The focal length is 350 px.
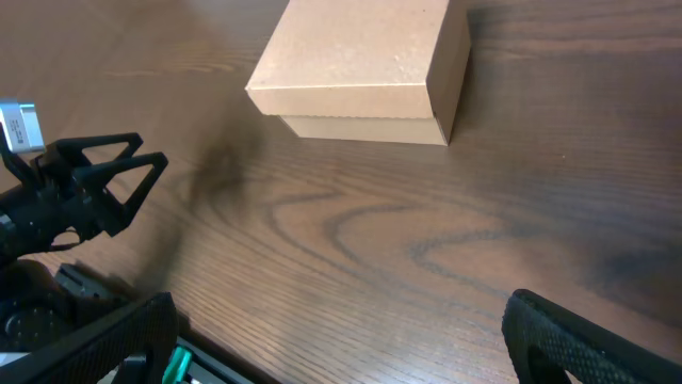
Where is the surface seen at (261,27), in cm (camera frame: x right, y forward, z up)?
(-13.2, 59.7, 28.3)

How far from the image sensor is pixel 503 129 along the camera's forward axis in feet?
1.093

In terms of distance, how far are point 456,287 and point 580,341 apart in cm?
24.2

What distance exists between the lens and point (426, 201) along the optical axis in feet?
1.113

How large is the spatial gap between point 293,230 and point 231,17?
1.592 ft

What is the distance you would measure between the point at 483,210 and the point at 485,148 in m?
0.064

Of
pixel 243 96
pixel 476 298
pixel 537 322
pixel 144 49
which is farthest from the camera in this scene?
pixel 144 49

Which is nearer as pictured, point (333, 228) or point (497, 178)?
point (497, 178)

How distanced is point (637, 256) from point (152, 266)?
53.2 centimetres

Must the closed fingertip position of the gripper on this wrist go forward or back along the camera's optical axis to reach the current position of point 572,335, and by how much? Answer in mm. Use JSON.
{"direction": "back", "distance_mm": 27}

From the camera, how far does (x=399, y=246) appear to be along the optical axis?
0.333 m

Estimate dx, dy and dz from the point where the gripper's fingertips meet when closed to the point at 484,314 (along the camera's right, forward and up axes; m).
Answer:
(0.119, 0.184, -0.065)

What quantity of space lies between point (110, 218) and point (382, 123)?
26.7 centimetres

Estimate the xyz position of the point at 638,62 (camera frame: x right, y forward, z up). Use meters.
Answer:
(0.266, 0.302, 0.113)

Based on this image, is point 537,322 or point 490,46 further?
point 490,46

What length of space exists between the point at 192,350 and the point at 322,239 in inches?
7.22

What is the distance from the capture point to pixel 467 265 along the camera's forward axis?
0.981 ft

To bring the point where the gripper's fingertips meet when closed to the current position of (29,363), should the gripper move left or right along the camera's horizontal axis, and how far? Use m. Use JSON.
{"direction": "left", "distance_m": 0.053}

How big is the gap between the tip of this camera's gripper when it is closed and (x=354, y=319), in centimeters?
24.5

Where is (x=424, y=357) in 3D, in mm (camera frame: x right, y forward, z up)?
(72, 285, -138)

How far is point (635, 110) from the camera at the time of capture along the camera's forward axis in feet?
0.945

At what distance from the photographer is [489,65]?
0.368 metres

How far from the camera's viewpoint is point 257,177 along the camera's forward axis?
1.499ft

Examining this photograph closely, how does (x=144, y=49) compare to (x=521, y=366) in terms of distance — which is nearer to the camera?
(x=521, y=366)

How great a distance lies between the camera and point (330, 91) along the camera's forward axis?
0.314m

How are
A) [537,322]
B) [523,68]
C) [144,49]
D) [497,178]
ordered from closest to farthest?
[537,322]
[497,178]
[523,68]
[144,49]

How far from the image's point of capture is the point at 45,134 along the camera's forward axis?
31.52 inches
